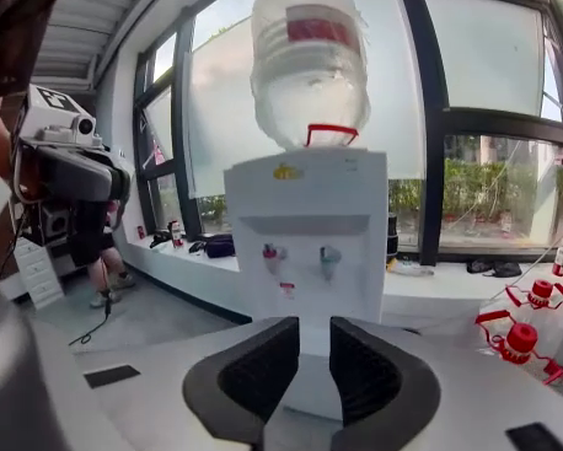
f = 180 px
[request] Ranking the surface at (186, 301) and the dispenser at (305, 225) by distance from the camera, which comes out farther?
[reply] surface at (186, 301)
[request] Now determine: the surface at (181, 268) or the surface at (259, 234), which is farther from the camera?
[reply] surface at (181, 268)
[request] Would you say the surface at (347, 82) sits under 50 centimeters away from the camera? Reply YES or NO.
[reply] YES.
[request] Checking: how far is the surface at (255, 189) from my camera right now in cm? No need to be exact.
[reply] 34
